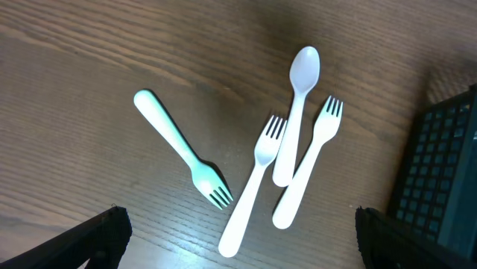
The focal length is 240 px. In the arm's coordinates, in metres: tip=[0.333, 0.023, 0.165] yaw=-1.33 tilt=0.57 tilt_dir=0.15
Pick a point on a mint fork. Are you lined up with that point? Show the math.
Mint fork: at (207, 181)
Where the gripper would land: (229, 183)
Offset right in the image ≈ -0.023 m
Offset up in the image ≈ 0.002 m
Image right, in the arm's axes = (cos(yaw), sin(yaw)) = (cos(-1.33), sin(-1.33)) = (0.238, -0.971)
Image up, in the arm's axes = (-sin(yaw), cos(yaw)) = (0.971, 0.238)
Move = offset right × image right + offset up × image up = -0.023 × (0.238, -0.971) + 0.002 × (0.971, 0.238) = (-0.004, 0.023) m
Goal = tip + move = (0.333, 0.023) + (-0.004, 0.023) = (0.329, 0.046) m
Distance to move = √((-0.004)² + 0.023²) = 0.023 m
Lined up (within 0.02 m)? 0.023 ≥ 0.02, so no
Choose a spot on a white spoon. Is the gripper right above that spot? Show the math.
White spoon: at (305, 64)
Where the gripper would land: (229, 183)
Offset right in the image ≈ 0.084 m
Offset up in the image ≈ 0.132 m
Image right, in the arm's axes = (cos(yaw), sin(yaw)) = (cos(-1.33), sin(-1.33)) = (0.238, -0.971)
Image up, in the arm's axes = (-sin(yaw), cos(yaw)) = (0.971, 0.238)
Move = offset right × image right + offset up × image up = 0.084 × (0.238, -0.971) + 0.132 × (0.971, 0.238) = (0.148, -0.050) m
Goal = tip + move = (0.333, 0.023) + (0.148, -0.050) = (0.481, -0.027) m
Distance to move = √(0.148² + (-0.050)²) = 0.156 m
Lined up (within 0.02 m)? 0.156 ≥ 0.02, so no
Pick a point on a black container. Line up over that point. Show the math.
Black container: at (433, 204)
Where the gripper would land: (229, 183)
Offset right in the image ≈ 0.179 m
Offset up in the image ≈ -0.014 m
Image right, in the arm's axes = (cos(yaw), sin(yaw)) = (cos(-1.33), sin(-1.33)) = (0.238, -0.971)
Image up, in the arm's axes = (-sin(yaw), cos(yaw)) = (0.971, 0.238)
Move = offset right × image right + offset up × image up = 0.179 × (0.238, -0.971) + (-0.014) × (0.971, 0.238) = (0.029, -0.177) m
Goal = tip + move = (0.333, 0.023) + (0.029, -0.177) = (0.362, -0.154) m
Distance to move = √(0.029² + (-0.177)²) = 0.179 m
Lined up to begin with (within 0.02 m)? 0.179 ≥ 0.02, so no
